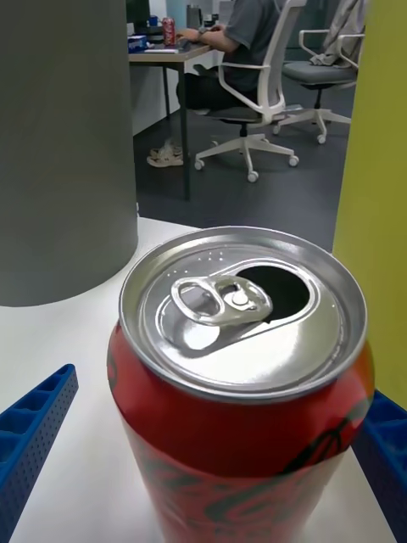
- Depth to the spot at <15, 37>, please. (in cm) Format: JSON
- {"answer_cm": 16}
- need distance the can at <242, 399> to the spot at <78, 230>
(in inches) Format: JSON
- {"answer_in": 8}
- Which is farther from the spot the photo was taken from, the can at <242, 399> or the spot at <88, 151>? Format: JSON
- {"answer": "spot at <88, 151>"}
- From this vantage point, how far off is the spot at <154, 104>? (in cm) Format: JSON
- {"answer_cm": 285}
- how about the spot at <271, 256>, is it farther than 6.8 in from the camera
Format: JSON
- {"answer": false}
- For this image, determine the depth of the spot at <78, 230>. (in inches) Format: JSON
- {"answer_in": 9}
